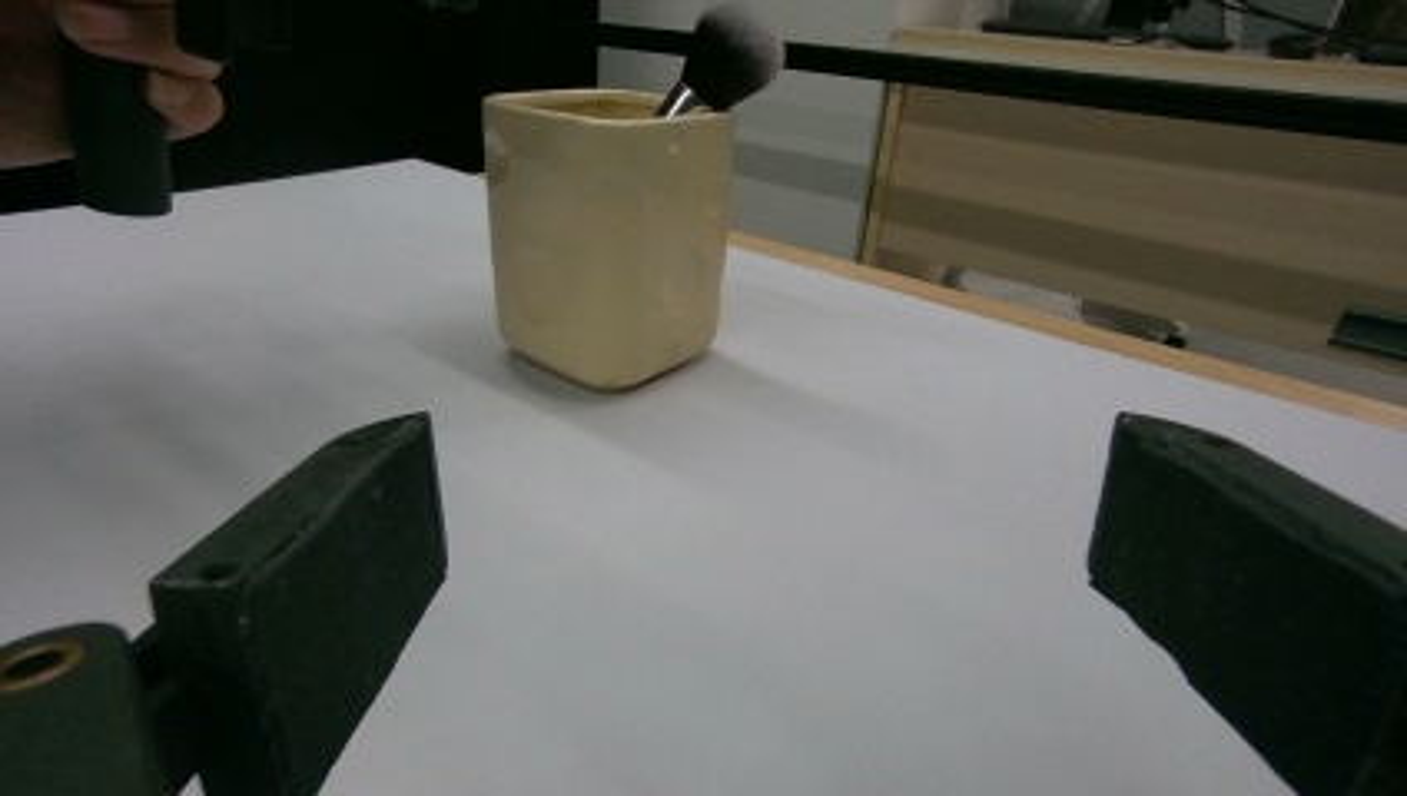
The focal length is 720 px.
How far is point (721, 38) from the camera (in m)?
0.277
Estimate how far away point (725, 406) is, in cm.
30.2
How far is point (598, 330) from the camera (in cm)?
28.2
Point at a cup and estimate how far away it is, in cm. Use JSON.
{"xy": [608, 233], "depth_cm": 26.2}
